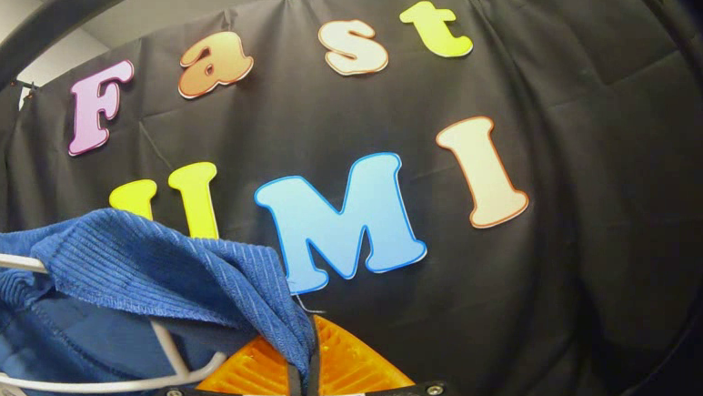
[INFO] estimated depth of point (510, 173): 70 cm.
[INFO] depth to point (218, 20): 69 cm.
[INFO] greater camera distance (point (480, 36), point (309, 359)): Point (480, 36).
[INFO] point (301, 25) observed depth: 72 cm.
